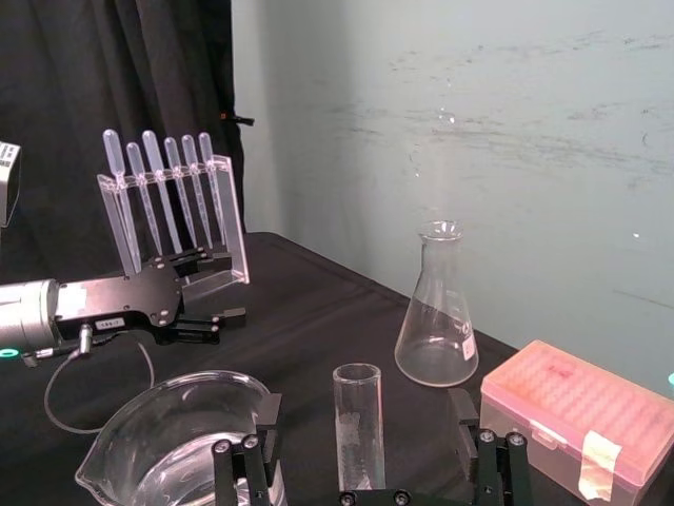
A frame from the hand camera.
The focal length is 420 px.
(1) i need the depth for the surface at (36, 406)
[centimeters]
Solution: It's about 42.3 cm away.
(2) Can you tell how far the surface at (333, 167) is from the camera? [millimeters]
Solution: About 1093 mm from the camera.
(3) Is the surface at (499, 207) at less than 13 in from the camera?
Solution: Nope
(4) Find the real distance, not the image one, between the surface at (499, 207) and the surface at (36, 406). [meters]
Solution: Around 0.721 m.
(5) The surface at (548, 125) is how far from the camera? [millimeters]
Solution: Maybe 633 mm.
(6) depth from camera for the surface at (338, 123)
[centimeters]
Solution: It's 102.5 cm away.
